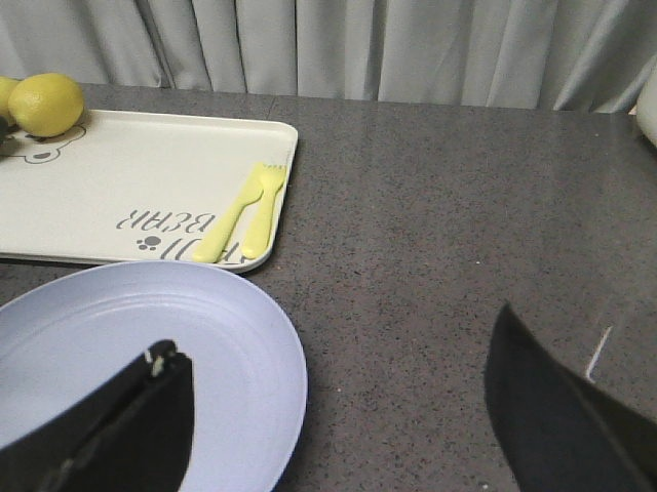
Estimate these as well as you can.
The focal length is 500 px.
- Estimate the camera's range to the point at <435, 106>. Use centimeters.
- 69.4 centimeters
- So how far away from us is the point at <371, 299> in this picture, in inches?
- 15.7 inches
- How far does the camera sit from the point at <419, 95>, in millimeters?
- 696 millimeters
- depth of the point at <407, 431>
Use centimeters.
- 31.2 centimeters
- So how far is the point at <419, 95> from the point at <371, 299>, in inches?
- 15.5 inches
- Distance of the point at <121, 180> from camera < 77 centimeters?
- yep
